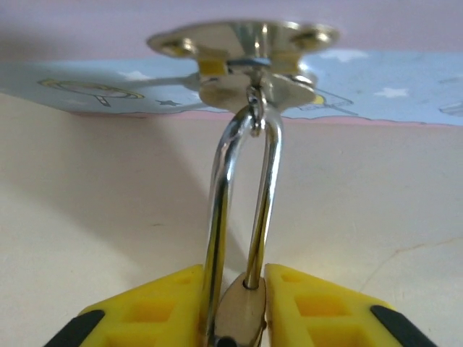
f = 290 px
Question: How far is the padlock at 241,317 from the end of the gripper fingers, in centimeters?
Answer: 2.0 cm

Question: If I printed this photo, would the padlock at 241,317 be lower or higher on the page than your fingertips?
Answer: lower

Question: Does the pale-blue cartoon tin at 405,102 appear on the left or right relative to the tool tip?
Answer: right

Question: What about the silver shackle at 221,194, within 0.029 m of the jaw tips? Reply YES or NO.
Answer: NO

